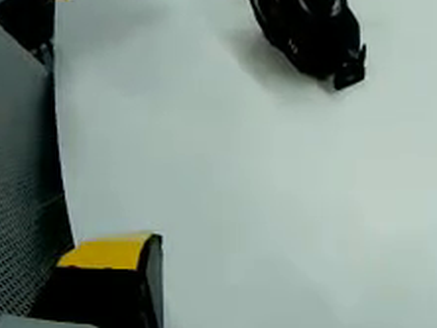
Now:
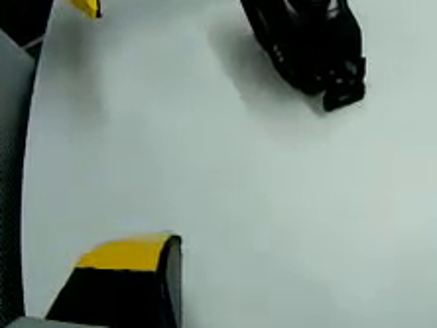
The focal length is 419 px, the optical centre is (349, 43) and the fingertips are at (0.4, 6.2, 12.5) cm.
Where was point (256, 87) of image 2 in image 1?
[265, 74]
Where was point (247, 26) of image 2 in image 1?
[254, 25]
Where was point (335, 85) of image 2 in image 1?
[341, 69]
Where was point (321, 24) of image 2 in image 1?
[327, 20]
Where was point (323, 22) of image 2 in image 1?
[328, 19]
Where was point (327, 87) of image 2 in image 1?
[335, 70]
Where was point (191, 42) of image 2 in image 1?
[204, 41]
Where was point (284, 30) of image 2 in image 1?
[299, 26]
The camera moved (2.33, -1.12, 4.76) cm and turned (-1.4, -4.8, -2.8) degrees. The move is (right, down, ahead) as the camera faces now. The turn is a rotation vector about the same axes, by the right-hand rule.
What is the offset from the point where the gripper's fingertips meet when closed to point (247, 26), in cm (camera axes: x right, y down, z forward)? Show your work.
Match in image 1: (254, 25)
Lens distortion: small
Corrected for the turn = (254, 25) rotated by (1.4, 4.8, 2.8) degrees = (291, 11)
Shift in x = 291 - 247 = 44 px
Pixels from centre = 291 - 349 = -58 px
Depth = (focal length × move right - pixels from centre × move ahead) / shift = (419 × 2.33 - (-58) × 4.76) / 44 = (976.27 - (-276.08)) / 44 = 1252.35 / 44 = 28.5 cm
Right of the camera ≈ -7.1 cm
Down from the camera ≈ -1.2 cm
Offset = (right, down, depth) - fingertips = (-7.1, -1.2, 28.5) - (0.4, 6.2, 12.5) = (-7.5, -7.4, 16.0) cm
Would the fingertips close on that exact spot? no
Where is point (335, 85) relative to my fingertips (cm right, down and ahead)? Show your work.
Match in image 1: (341, 69)
Lens distortion: small
Corrected for the turn = (341, 69) rotated by (1.4, 4.8, 2.8) degrees = (375, 59)
Shift in x = 375 - 335 = 40 px
Pixels from centre = 375 - 349 = 26 px
Depth = (focal length × move right - pixels from centre × move ahead) / shift = (419 × 2.33 - 26 × 4.76) / 40 = (976.27 - 123.76) / 40 = 852.51 / 40 = 21.3 cm
Right of the camera = (x - centre x) × depth / focal length = (335 - 349) × 21.3 / 419 = -0.7 cm
Down from the camera = (y - centre y) × depth / focal length = (85 - 43) × 21.3 / 419 = 2.1 cm
Offset = (right, down, depth) - fingertips = (-0.7, 2.1, 21.3) - (0.4, 6.2, 12.5) = (-1.1, -4.1, 8.8) cm
Would the fingertips close on that exact spot? no
